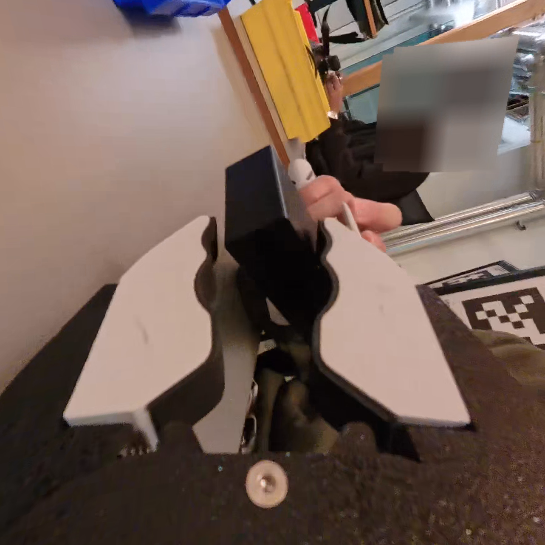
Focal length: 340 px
> From this vantage point, how far off is the switch seen at <254, 203> in meters?
0.124m
> Between the yellow bin seen at <284, 71> and the surface at <124, 206>, which is further from where the shot was taken?
the yellow bin seen at <284, 71>
> What is the true 3D distance from the switch seen at <254, 203> to the yellow bin seen at <284, 71> in meters?
0.702m
> Which object, the surface at <295, 275> or the surface at <478, 439>, has more distance to the camera?
the surface at <295, 275>
> Work out how far the surface at <523, 230> is from the camera's viewpoint. In meters, please.
3.703m
> From where this photo was taken, how far away is the surface at <121, 23> in meters?
0.295m
> how far away is the surface at <275, 114> from the camera in this shot
In meters, please.
0.722m
